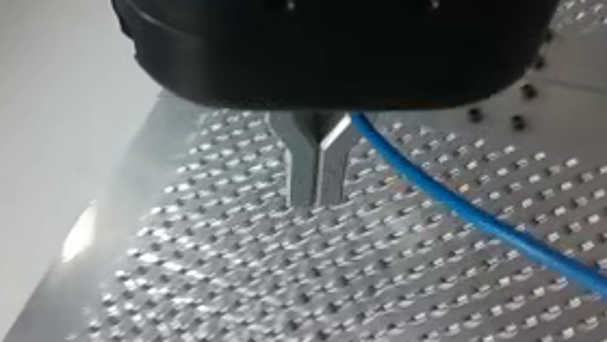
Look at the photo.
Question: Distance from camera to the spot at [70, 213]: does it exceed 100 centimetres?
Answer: no

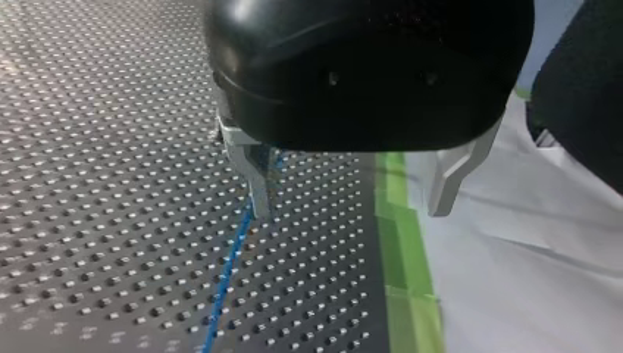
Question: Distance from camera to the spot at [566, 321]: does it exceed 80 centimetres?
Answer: no

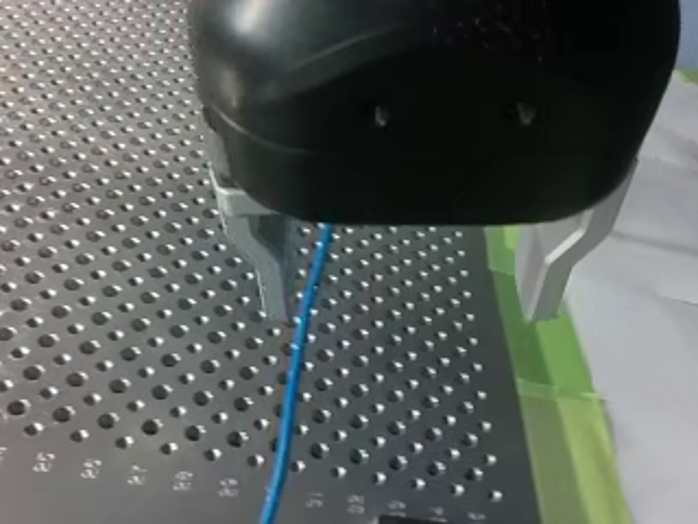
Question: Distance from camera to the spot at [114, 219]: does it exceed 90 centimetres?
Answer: no

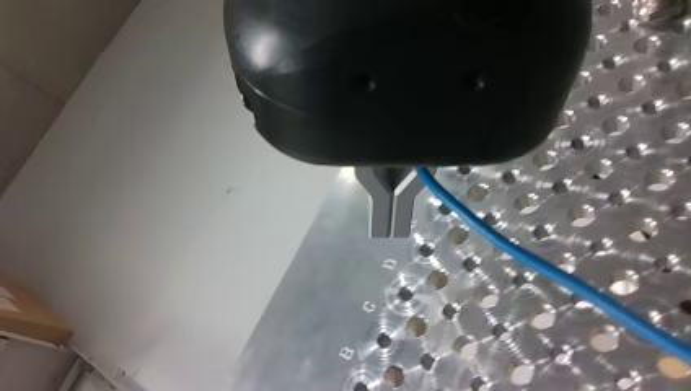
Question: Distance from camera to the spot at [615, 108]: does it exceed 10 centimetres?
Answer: yes

